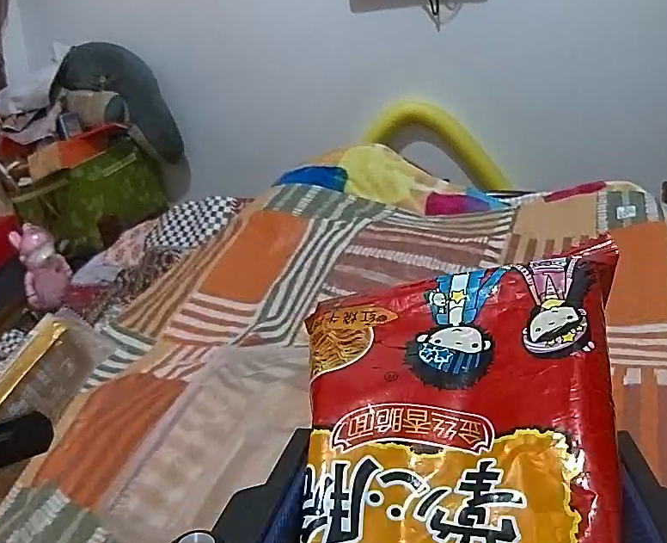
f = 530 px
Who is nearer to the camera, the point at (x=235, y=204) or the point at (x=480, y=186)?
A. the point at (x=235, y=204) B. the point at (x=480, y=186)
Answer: A
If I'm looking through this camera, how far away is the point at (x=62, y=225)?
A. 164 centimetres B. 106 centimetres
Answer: A
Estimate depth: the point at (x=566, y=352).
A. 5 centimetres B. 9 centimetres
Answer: B
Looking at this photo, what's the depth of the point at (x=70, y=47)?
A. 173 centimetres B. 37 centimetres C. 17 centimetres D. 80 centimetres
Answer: A
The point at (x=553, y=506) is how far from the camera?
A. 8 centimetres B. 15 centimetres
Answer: A
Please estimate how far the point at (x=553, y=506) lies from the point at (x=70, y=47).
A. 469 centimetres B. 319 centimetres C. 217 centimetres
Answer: C
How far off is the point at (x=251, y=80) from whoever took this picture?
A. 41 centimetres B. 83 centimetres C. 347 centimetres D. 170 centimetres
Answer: D
